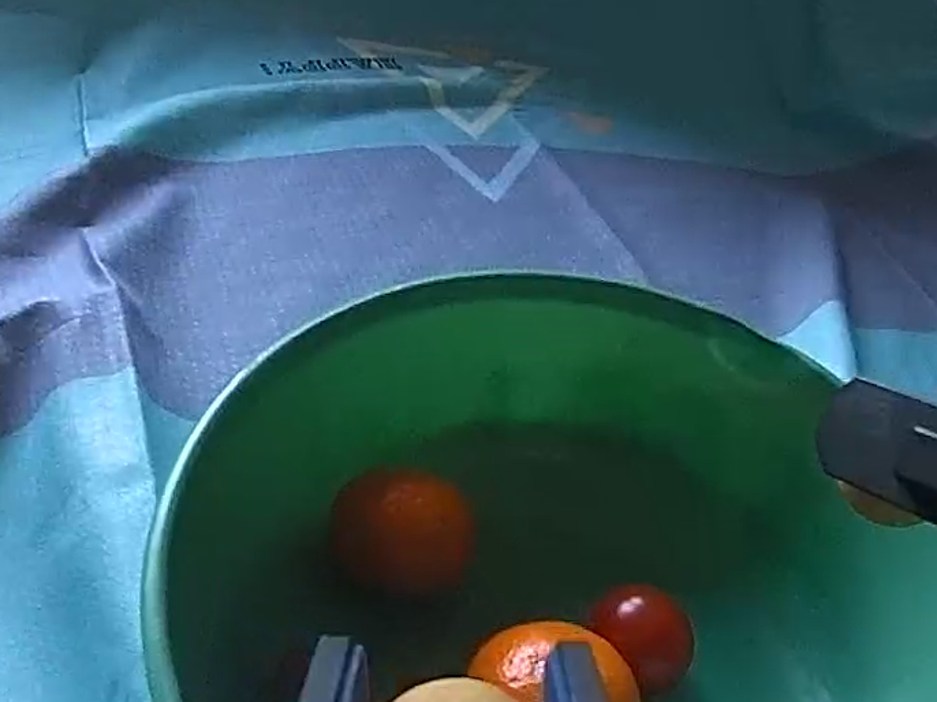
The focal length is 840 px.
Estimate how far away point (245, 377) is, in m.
0.19
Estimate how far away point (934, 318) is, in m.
0.45
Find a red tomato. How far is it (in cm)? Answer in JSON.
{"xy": [639, 620], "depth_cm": 22.2}
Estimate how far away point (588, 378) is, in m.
0.26
